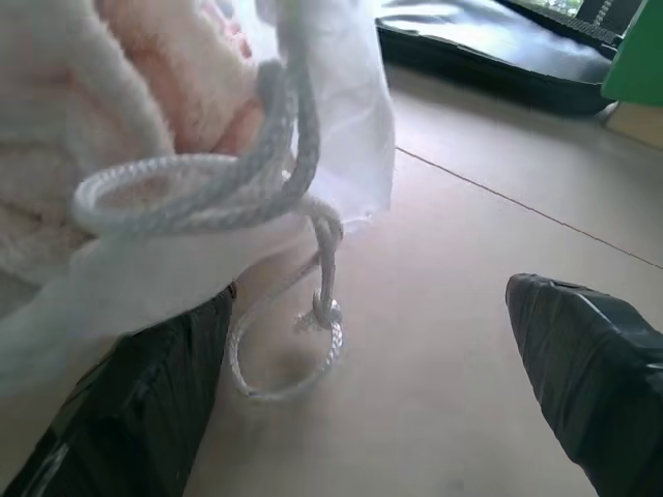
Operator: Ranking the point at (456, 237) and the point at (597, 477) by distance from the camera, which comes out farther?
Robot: the point at (456, 237)
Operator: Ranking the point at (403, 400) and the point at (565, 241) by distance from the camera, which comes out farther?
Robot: the point at (565, 241)
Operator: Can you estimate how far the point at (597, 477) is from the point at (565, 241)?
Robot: 13.7cm
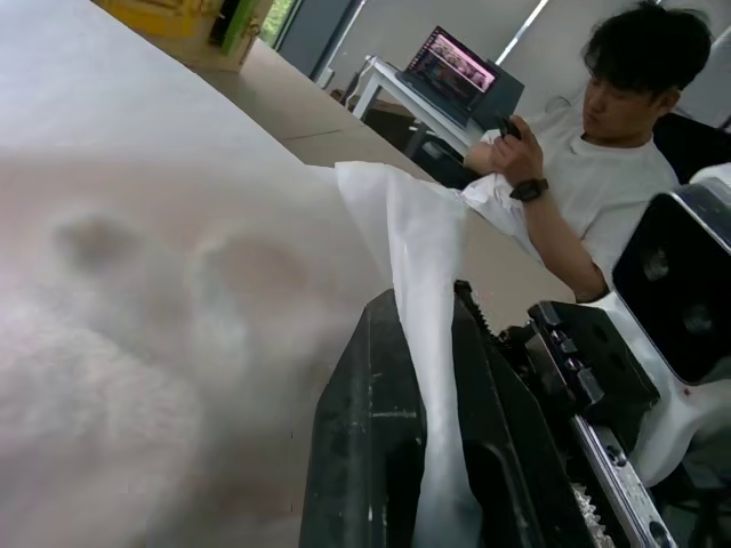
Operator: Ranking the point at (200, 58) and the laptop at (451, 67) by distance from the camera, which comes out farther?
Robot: the laptop at (451, 67)
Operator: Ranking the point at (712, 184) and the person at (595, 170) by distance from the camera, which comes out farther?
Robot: the person at (595, 170)
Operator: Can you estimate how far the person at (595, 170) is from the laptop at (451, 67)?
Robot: 67.5cm
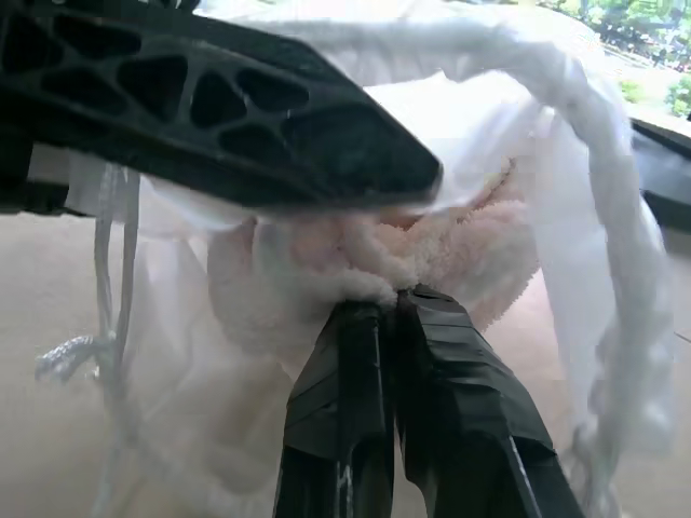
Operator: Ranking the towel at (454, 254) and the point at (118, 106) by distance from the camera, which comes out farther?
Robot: the towel at (454, 254)
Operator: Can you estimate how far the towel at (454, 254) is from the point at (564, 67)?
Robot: 4.5cm
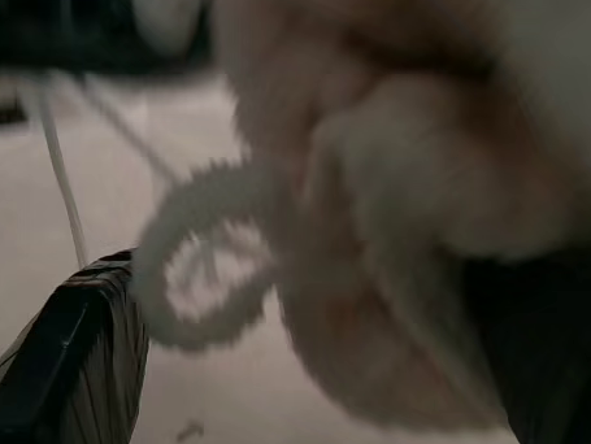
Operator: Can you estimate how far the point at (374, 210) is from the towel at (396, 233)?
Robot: 0.5cm
